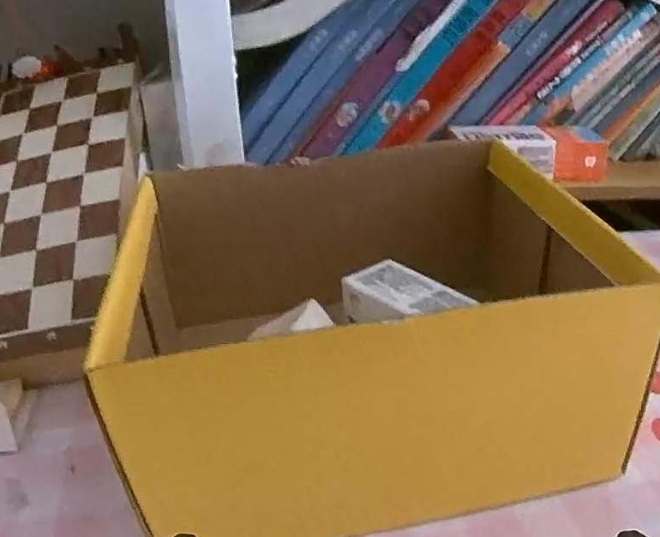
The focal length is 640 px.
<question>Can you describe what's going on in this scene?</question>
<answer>An open yellow box sits on a pale pink and white covered surface, with a couple of whitish items inside it. Behind it, a row of colourful books leans on a shelf beside a white upright post. A brown and cream board stands on the left.</answer>
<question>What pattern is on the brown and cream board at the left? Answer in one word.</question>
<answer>Checkered</answer>
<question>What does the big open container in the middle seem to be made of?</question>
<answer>It seems to be made of cardboard.</answer>
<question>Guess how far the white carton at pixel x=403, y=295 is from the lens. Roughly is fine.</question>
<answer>0.37 m</answer>
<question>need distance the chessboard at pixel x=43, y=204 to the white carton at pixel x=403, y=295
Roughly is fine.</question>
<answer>0.27 m</answer>
